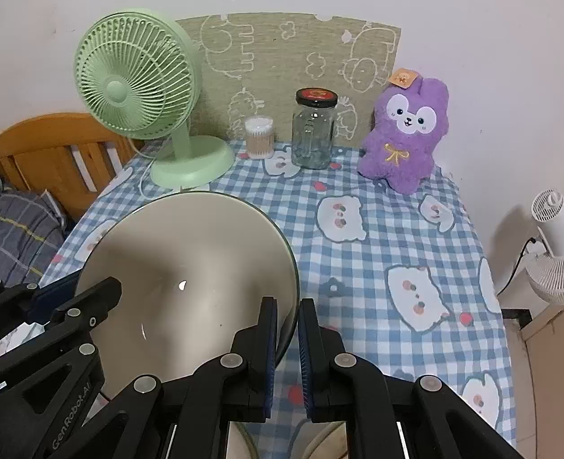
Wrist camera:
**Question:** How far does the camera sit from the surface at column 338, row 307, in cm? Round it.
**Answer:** Looks like 31 cm.

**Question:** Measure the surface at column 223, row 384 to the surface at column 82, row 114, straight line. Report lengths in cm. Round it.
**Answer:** I get 77 cm.

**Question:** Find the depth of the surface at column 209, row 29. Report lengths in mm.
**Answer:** Roughly 412 mm.

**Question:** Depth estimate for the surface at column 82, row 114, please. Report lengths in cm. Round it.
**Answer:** Approximately 54 cm.

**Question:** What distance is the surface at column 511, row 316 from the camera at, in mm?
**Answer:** I'd estimate 974 mm.

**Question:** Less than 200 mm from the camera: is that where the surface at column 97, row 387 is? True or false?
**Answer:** True

